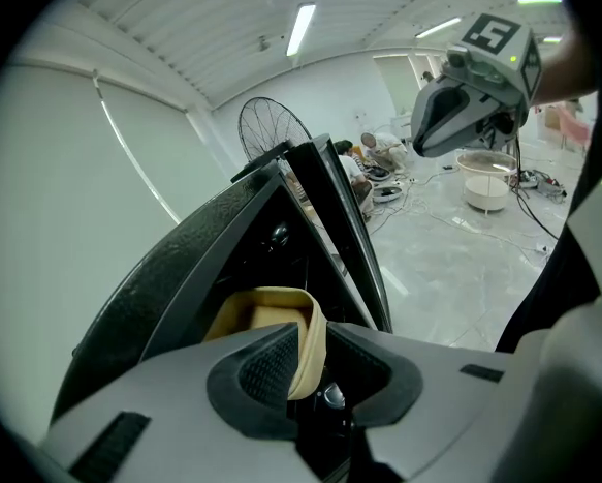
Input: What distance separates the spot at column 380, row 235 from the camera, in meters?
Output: 1.457 meters
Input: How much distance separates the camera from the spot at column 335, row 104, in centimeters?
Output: 276.3 centimeters
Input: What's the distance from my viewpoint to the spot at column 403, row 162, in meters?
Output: 2.093 meters
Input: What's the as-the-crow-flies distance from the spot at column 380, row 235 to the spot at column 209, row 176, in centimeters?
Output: 215.1 centimeters
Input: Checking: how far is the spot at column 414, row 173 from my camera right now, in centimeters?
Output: 200.5 centimeters
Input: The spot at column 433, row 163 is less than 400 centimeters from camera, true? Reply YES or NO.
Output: YES
